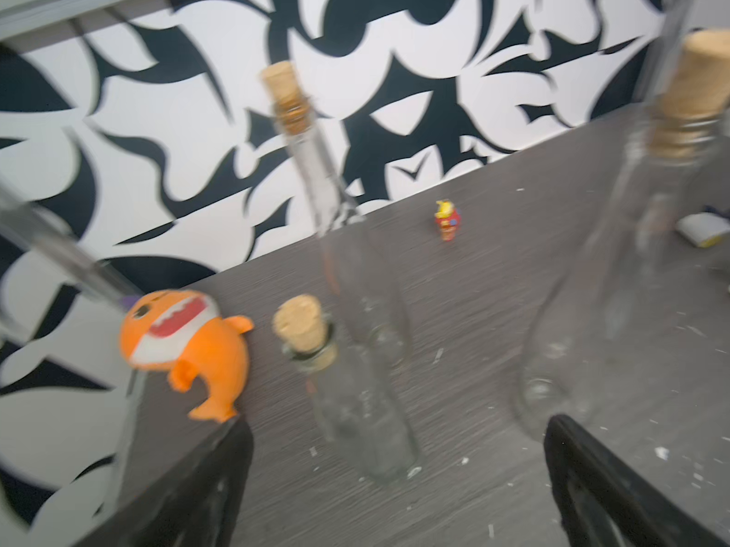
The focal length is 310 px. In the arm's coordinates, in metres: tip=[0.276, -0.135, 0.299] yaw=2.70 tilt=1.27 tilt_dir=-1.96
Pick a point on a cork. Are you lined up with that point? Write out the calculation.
Cork: pixel (278, 76)
Going straight down, the gripper lands at: (449, 544)
Error right in the picture ≈ -0.061 m
Error up in the picture ≈ 0.177 m
Picture right, in the arm's axes = (cos(yaw), sin(yaw)) = (cos(2.70), sin(2.70)) = (-0.904, 0.427)
Picture up, in the arm's axes = (-sin(yaw), cos(yaw)) = (-0.427, -0.904)
Move = error right × picture right + error up × picture up = -0.061 × (-0.904, 0.427) + 0.177 × (-0.427, -0.904) = (-0.020, -0.186) m
New position = tip + move = (0.276, -0.135) + (-0.020, -0.186) = (0.256, -0.321) m
Distance to move = √((-0.020)² + (-0.186)²) = 0.187 m
Lined up (within 0.02 m)? 0.187 ≥ 0.02, so no
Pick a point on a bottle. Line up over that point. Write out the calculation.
Bottle: pixel (342, 228)
Going straight down, the gripper lands at: (449, 544)
Error right in the picture ≈ -0.053 m
Error up in the picture ≈ 0.175 m
Picture right, in the arm's axes = (cos(yaw), sin(yaw)) = (cos(2.70), sin(2.70)) = (-0.904, 0.427)
Picture up, in the arm's axes = (-sin(yaw), cos(yaw)) = (-0.427, -0.904)
Move = error right × picture right + error up × picture up = -0.053 × (-0.904, 0.427) + 0.175 × (-0.427, -0.904) = (-0.027, -0.181) m
New position = tip + move = (0.276, -0.135) + (-0.027, -0.181) = (0.249, -0.316) m
Distance to move = √((-0.027)² + (-0.181)²) = 0.183 m
Already lined up (within 0.02 m)? 0.183 ≥ 0.02, so no
